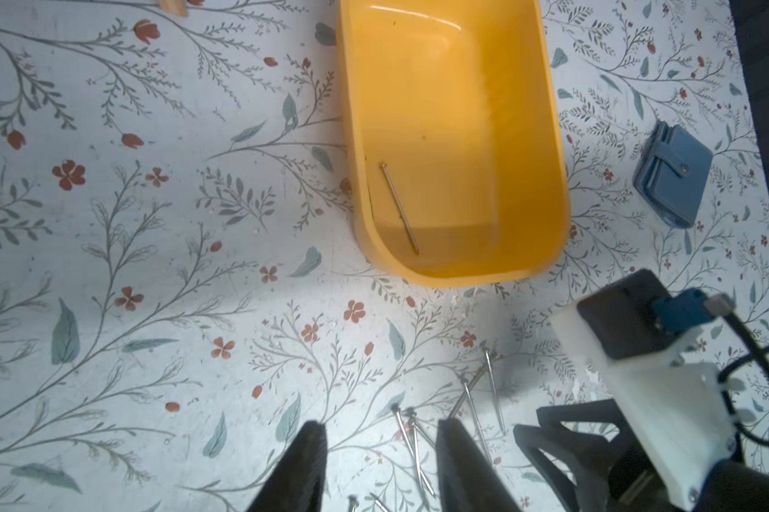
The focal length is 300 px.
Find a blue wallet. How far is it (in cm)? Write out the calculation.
Location: (671, 177)
Opposite edges: (660, 216), (684, 129)
Apparent size = √((684 - 660)² + (216 - 129)²) = 90 px
Physical size ≈ 10.8 cm
Depth = focal length × physical size / apparent size = 300 × 10.8 / 90 = 36.0 cm
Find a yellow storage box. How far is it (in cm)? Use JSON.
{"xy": [460, 114], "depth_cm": 27.8}
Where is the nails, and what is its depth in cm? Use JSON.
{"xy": [416, 442], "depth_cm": 23.5}
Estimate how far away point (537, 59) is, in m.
0.235
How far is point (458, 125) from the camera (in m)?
0.276
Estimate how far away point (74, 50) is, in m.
0.190
